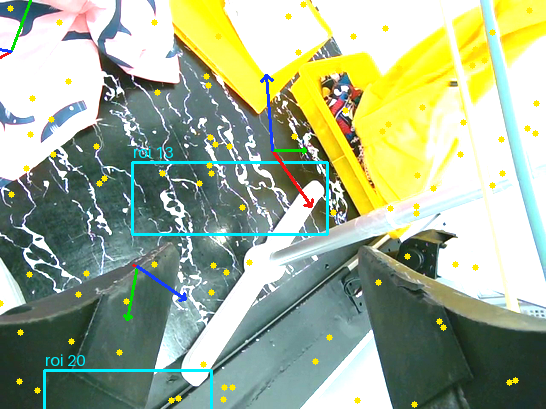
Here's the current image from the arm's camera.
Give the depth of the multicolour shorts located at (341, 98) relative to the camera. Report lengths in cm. Depth: 61.8 centimetres.
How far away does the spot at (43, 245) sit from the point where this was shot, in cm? It's 36.2 centimetres away.
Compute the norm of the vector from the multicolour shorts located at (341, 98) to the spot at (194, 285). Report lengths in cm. I'd say 42.3 centimetres.
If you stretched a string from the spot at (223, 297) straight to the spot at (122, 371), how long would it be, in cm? ~37.8 centimetres
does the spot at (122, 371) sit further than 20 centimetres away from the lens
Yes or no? No.
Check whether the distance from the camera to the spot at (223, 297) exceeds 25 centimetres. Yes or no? Yes.
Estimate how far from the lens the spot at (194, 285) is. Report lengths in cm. Somewhere near 44.3 centimetres.
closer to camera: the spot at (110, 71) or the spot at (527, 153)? Going with the spot at (527, 153).
